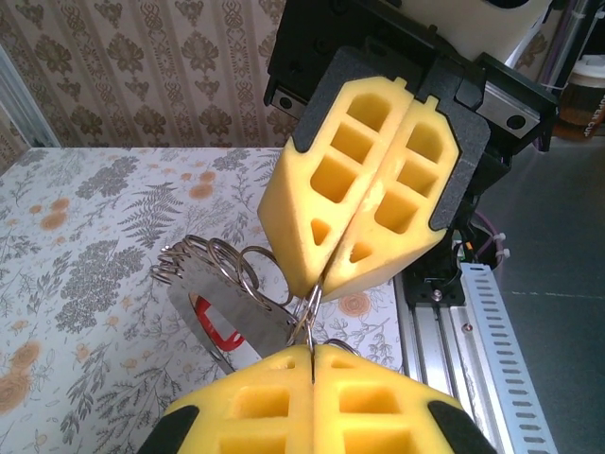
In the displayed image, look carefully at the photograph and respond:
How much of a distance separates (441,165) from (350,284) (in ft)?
0.14

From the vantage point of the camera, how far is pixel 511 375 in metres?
0.39

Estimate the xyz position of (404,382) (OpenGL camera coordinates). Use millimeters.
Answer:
(19, -30, -70)

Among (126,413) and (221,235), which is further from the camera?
(221,235)

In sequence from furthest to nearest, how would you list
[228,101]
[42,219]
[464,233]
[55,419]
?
[228,101]
[42,219]
[464,233]
[55,419]

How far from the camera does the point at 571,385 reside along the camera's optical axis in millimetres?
383

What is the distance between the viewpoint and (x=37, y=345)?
43.6 cm

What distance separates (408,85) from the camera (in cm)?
11.0

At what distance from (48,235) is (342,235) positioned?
62.7 cm

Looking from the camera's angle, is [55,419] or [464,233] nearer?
[55,419]

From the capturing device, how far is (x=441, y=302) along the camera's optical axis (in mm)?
451

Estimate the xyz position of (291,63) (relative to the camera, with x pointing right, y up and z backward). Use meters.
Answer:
(-0.005, 0.062, -0.139)

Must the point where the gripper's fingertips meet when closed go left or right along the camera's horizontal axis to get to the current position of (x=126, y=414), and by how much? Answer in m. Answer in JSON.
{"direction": "left", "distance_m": 0.188}

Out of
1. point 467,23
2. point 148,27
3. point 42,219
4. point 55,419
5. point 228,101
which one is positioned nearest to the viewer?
point 467,23

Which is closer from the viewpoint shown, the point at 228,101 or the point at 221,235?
the point at 221,235

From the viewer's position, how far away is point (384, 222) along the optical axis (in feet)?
0.35

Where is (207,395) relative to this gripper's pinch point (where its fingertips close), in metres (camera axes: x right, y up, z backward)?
(-0.020, 0.003, 0.026)

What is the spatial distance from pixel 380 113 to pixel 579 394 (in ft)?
1.40

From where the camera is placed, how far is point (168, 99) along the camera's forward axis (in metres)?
0.73

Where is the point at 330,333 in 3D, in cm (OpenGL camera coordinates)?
(2.9, -12.5, -43.4)

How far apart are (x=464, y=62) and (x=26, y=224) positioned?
0.69 metres

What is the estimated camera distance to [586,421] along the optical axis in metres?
0.36

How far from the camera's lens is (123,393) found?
392 mm

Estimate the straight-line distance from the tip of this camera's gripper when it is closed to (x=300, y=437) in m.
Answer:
0.04

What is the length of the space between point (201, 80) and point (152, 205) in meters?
0.27

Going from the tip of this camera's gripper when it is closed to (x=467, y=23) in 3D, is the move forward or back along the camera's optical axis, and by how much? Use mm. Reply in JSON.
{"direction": "forward", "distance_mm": 22}
